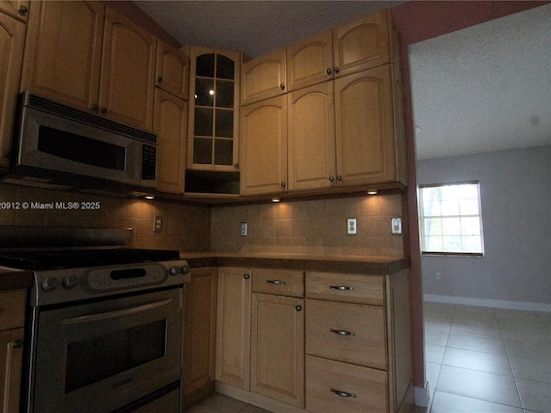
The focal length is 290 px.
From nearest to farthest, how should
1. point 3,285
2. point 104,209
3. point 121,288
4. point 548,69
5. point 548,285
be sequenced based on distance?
point 3,285 < point 121,288 < point 104,209 < point 548,69 < point 548,285

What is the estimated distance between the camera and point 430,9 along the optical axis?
2.07 m

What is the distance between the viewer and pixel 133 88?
1.97m

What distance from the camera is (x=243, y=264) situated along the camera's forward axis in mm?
2011

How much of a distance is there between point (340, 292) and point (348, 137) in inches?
39.8

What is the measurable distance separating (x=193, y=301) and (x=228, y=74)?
72.5 inches

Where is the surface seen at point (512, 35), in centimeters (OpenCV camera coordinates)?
(180, -130, 216)

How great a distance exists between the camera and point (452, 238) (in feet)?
17.2

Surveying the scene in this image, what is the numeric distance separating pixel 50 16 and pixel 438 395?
11.0 ft

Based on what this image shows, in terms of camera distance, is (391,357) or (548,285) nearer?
(391,357)

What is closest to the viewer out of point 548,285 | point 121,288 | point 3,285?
point 3,285

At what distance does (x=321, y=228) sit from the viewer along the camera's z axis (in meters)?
2.34

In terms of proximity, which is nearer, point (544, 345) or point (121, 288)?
point (121, 288)

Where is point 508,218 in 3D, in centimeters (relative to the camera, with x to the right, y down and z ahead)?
(385, 20, 470)

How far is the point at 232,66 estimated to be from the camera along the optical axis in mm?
2506

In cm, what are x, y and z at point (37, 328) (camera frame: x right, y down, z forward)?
(-91, 47, 116)

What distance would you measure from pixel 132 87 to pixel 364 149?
5.16ft

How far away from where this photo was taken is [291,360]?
5.77 ft

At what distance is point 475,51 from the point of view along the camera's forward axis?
2377 mm

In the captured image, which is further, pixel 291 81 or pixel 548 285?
pixel 548 285

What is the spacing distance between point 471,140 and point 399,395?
167 inches

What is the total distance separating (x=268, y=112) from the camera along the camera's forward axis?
2318mm

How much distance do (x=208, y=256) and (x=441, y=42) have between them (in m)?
2.33
